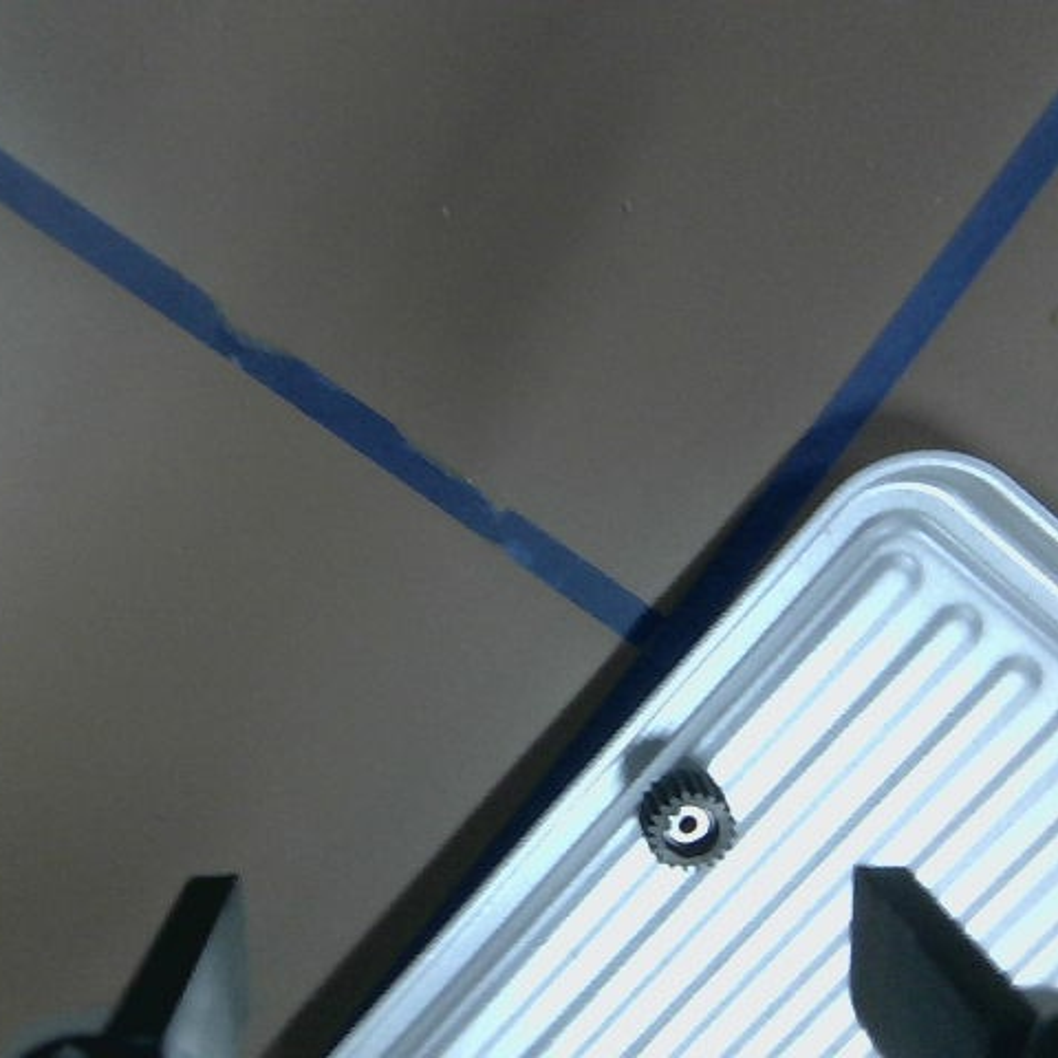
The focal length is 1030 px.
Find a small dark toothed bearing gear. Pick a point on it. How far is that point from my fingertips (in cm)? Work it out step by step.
Where the fingertips would meet: pixel (540, 898), depth ≈ 16.0 cm
Small dark toothed bearing gear: pixel (688, 825), depth ≈ 24.2 cm
Forward = object depth - fingertip depth = 24.2 - 16.0 = 8.2 cm
Right of the fingertips ≈ 4.1 cm
Down from the fingertips ≈ 1.2 cm
Total distance = sqrt(forward^2 + right^2 + down^2) = sqrt(8.2^2 + 4.1^2 + 1.2^2) = 9.2 cm
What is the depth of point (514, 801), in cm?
25.4
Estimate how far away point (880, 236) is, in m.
0.229
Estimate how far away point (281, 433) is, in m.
0.239
